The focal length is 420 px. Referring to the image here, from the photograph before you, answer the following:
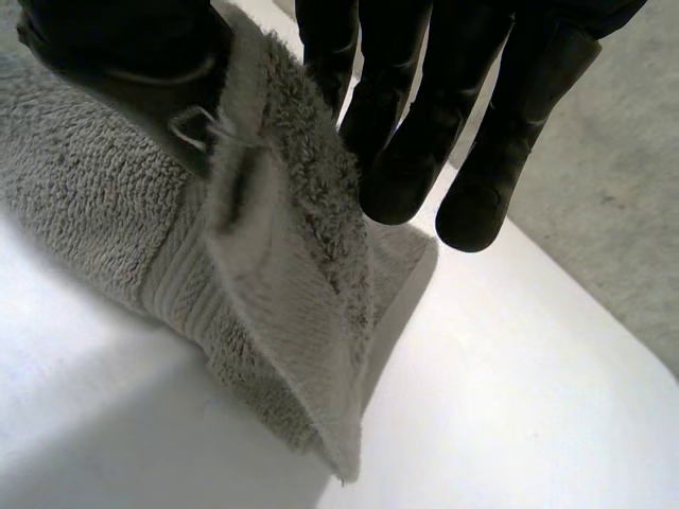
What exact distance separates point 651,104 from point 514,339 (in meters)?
0.374

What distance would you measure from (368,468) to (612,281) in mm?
532

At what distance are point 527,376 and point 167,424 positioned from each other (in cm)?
27.2

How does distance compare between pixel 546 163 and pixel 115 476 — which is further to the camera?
pixel 546 163

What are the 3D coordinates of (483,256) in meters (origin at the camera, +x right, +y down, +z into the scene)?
(0.159, 0.006, 0.452)

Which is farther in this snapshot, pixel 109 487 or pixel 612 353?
pixel 612 353

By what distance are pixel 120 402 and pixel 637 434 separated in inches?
16.54

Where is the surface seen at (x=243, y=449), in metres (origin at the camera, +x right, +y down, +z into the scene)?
(-0.037, 0.080, 0.168)

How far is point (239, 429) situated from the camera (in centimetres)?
17.2

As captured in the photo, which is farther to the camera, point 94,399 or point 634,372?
point 634,372

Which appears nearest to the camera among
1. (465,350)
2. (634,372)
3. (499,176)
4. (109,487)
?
(499,176)

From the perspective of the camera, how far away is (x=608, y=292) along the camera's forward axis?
22.83 inches

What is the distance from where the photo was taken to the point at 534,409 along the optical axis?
0.298 metres

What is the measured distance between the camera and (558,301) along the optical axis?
0.486m

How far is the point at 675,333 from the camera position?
0.551 metres

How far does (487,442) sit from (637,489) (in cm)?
15.6

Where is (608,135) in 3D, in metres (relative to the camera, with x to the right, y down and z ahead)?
(0.350, -0.149, 0.531)

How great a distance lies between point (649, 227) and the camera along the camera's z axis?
0.535 metres

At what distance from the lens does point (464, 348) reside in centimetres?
30.2

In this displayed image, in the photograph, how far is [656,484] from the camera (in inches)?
12.88

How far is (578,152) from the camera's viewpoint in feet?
1.817

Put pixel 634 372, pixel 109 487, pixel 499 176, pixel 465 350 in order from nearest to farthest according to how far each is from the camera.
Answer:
1. pixel 499 176
2. pixel 109 487
3. pixel 465 350
4. pixel 634 372
